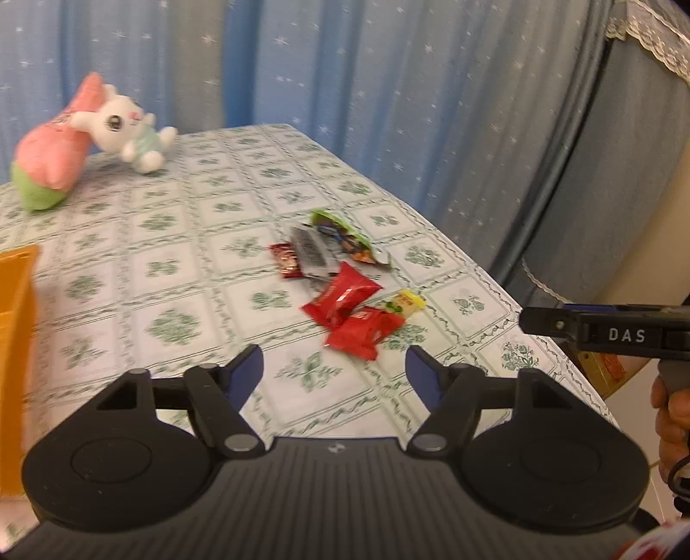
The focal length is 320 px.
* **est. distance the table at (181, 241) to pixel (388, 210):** 298 mm
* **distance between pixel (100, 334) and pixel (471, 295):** 408 mm
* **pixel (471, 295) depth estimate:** 363 mm
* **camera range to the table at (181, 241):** 359 mm
